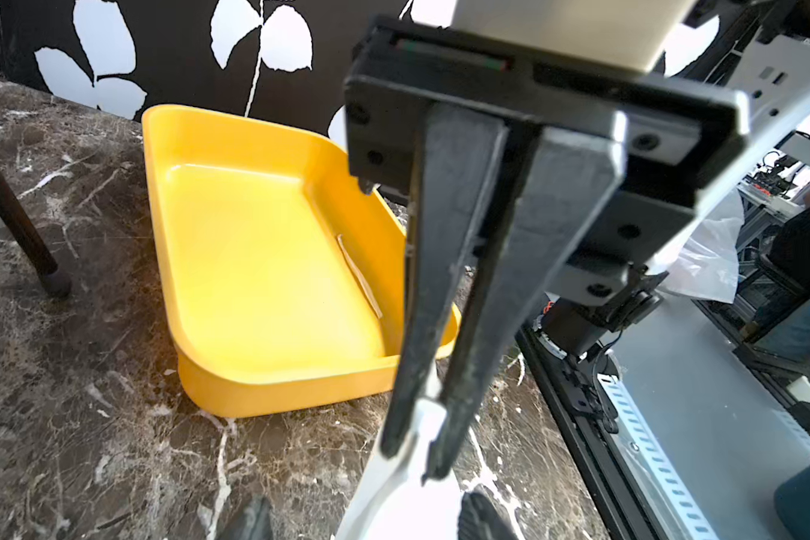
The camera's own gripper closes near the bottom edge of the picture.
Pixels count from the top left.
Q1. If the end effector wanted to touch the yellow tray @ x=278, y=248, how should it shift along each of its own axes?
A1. Left: 90 millimetres; down: 88 millimetres; forward: 364 millimetres.

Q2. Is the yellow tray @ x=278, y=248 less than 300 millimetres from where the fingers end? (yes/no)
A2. No.

